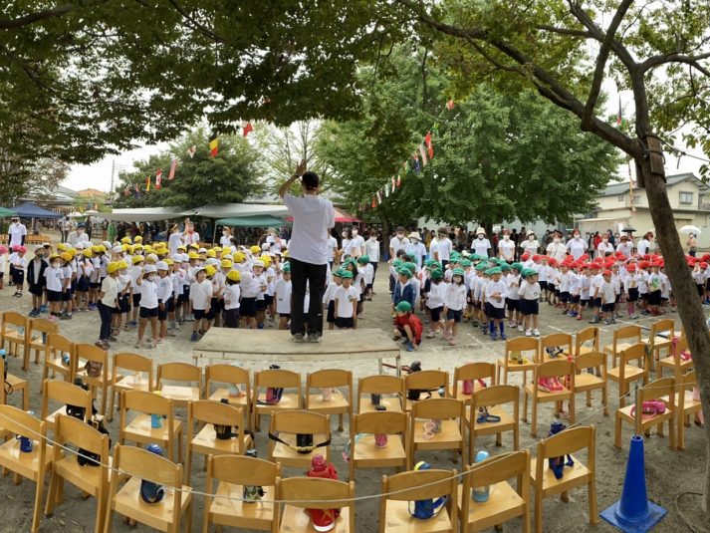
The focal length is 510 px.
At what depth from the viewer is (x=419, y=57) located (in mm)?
20431

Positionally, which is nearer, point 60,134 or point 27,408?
point 27,408

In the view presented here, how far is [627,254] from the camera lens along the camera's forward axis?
18.0 m

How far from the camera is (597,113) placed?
21858mm

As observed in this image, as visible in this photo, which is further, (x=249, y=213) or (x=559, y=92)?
(x=249, y=213)

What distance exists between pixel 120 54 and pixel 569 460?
894 cm

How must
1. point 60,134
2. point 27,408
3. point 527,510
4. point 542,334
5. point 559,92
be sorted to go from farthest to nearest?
point 542,334 → point 60,134 → point 27,408 → point 559,92 → point 527,510

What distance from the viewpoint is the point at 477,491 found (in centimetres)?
415

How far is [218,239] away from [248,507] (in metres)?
29.8

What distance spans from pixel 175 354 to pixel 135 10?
6188mm

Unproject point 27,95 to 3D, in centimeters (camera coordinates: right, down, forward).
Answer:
(-558, -291, 854)

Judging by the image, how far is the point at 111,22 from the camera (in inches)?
240

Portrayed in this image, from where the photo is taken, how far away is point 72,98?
9217 mm

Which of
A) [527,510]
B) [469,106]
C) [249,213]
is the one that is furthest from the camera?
[249,213]

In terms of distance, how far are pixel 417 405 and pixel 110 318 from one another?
738 cm

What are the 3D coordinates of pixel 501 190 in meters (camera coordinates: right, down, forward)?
(6.59, -3.41, 23.16)

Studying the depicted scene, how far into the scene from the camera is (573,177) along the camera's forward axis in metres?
23.1

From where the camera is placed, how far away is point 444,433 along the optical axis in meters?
5.28

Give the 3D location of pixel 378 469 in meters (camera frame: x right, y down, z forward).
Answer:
(0.26, 2.24, 5.64)

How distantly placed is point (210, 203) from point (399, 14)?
94.5ft

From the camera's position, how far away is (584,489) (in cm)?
516

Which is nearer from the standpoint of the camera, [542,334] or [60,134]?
[60,134]

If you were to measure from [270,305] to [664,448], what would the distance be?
919 centimetres
